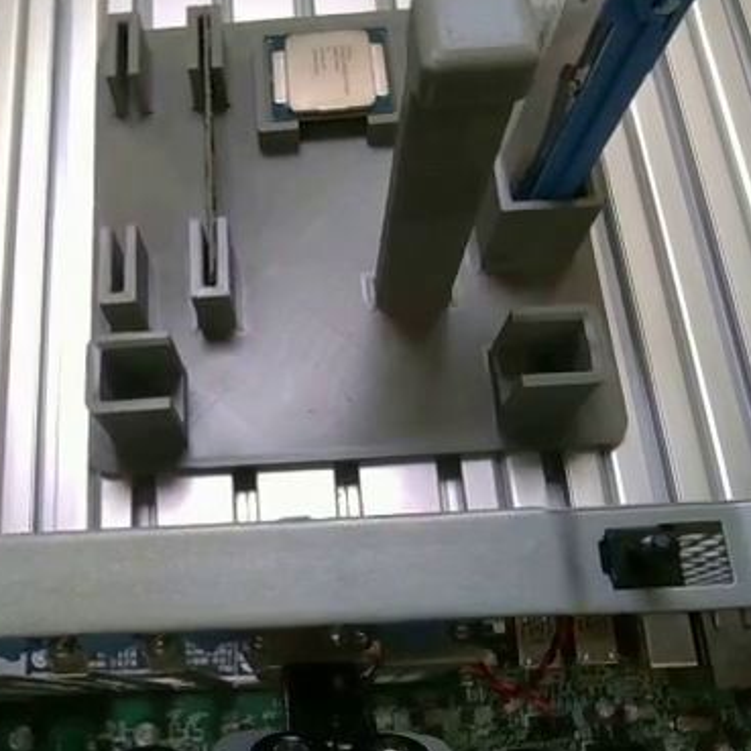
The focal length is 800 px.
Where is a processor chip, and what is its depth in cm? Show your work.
Location: (328, 66)
Edge pixels: (285, 72), (375, 72)
Size in pixels = 375 − 285 = 90 px
True size ≈ 3.9 cm
Depth = focal length × true size ÷ size in pixels = 800 × 3.9 ÷ 90 = 34.7 cm
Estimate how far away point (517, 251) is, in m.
0.316
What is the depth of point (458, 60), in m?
0.191
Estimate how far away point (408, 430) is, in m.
0.309
